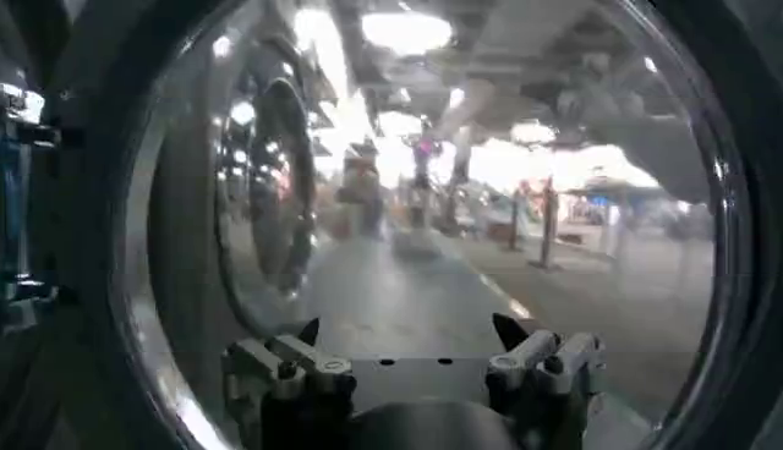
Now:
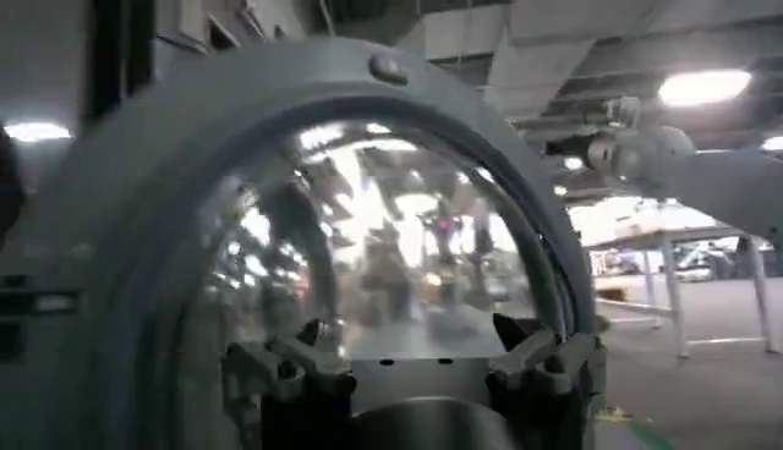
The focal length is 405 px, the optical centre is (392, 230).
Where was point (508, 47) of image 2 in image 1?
out of view
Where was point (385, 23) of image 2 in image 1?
out of view
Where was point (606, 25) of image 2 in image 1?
out of view
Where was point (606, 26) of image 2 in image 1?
out of view
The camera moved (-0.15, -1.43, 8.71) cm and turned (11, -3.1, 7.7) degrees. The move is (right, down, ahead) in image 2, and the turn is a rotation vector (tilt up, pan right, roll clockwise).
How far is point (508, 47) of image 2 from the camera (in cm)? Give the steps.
In image 1: out of view, so can't triangulate
Depth ≈ 508.4 cm
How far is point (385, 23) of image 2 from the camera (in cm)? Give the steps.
In image 1: out of view, so can't triangulate
Depth ≈ 502.3 cm
